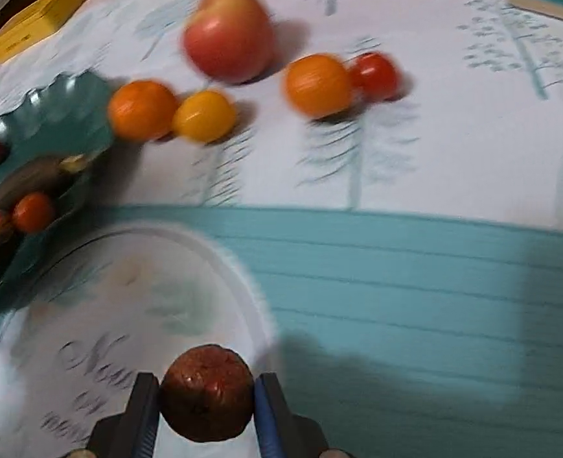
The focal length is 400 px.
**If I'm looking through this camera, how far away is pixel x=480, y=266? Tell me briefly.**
It's about 15.5 cm away.

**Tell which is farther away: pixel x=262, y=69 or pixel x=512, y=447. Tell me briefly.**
My answer is pixel x=262, y=69.

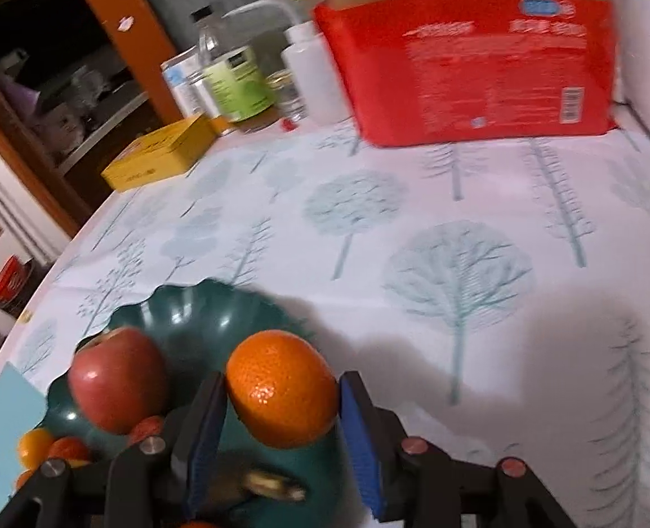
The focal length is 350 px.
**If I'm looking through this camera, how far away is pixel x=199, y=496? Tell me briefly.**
It's about 6.6 cm away.

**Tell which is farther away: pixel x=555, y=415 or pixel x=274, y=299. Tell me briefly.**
My answer is pixel x=274, y=299.

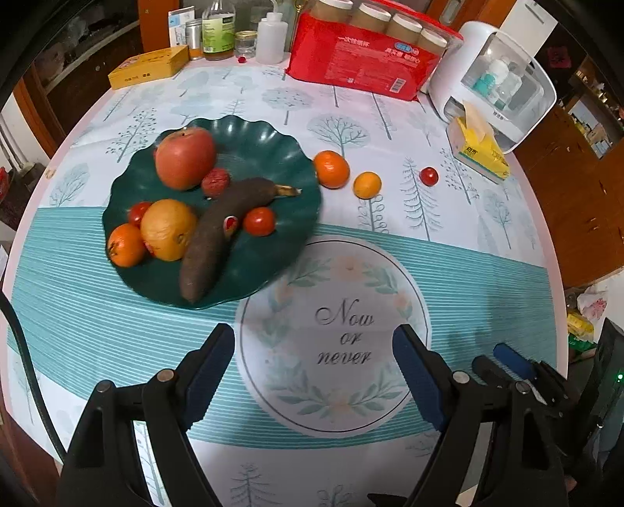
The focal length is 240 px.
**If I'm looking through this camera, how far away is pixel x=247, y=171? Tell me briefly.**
It's about 25.7 cm away.

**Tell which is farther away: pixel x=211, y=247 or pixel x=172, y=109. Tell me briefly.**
My answer is pixel x=172, y=109.

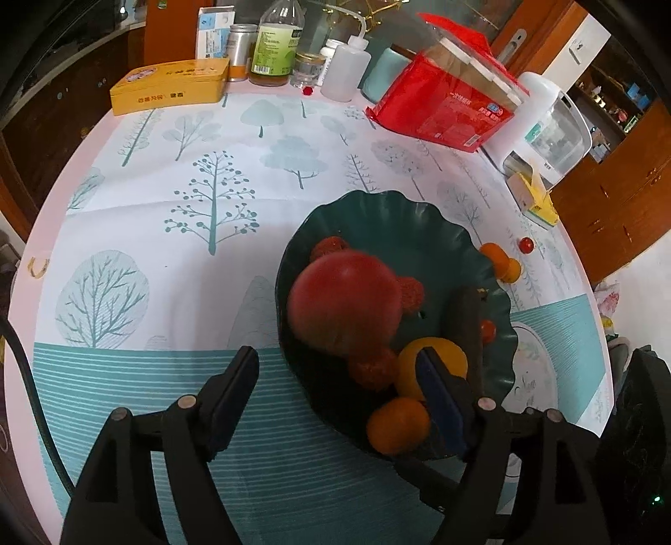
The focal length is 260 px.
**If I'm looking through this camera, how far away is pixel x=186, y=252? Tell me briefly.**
It's about 17.8 cm away.

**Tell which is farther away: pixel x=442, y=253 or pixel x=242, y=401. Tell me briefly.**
My answer is pixel x=442, y=253.

